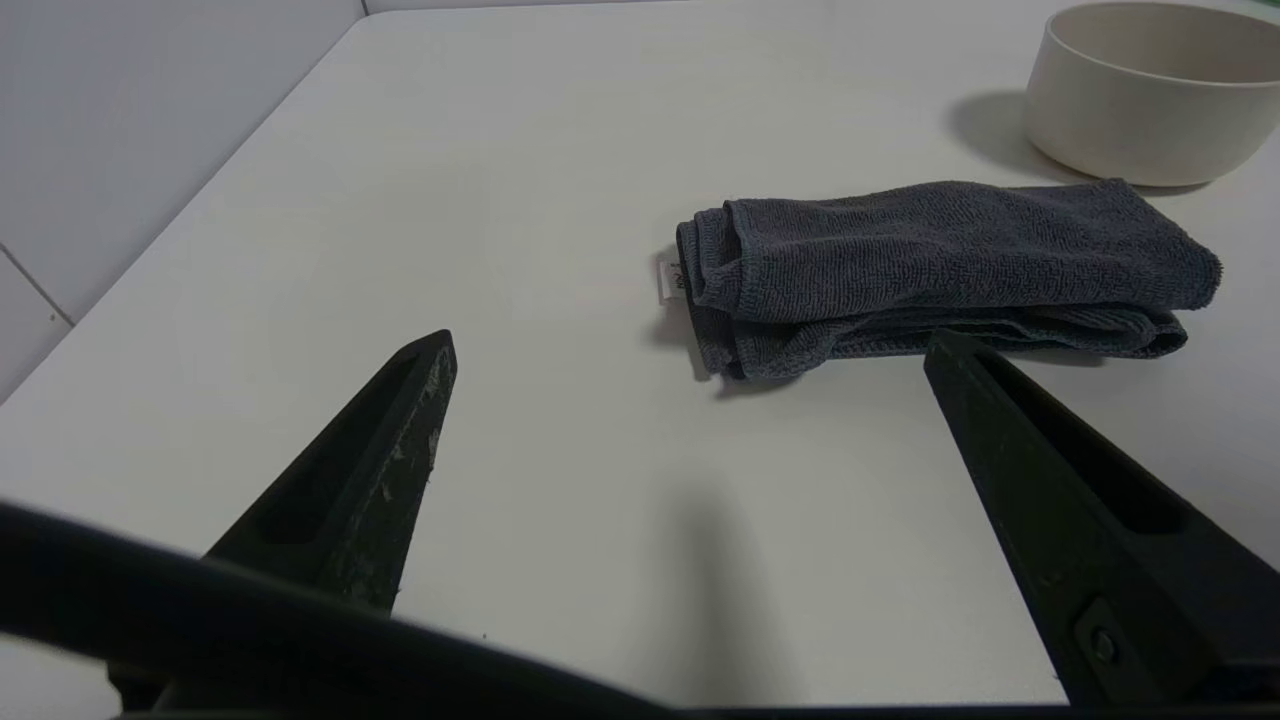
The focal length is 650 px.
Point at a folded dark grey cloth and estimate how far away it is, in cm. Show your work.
Pixel: (940, 270)
Edge pixels: (684, 291), (1219, 260)
Size in pixels = √((1219 − 684)² + (291 − 260)²) = 536 px
Actual size ≈ 21.4 cm
Distance = focal length × actual size ÷ size in pixels = 650 × 21.4 ÷ 536 = 26.0 cm
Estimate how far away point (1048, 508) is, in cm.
9.2
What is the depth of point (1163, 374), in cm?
27.2
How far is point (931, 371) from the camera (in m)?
0.13
